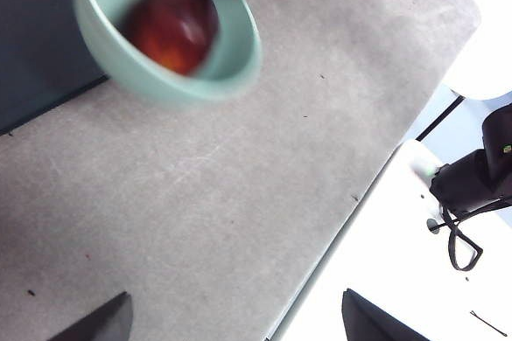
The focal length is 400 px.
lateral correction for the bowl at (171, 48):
Left
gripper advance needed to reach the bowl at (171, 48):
21.9 cm
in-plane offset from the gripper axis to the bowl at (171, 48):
Left by 5.1 cm, up by 7.7 cm
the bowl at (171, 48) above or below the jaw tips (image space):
Above
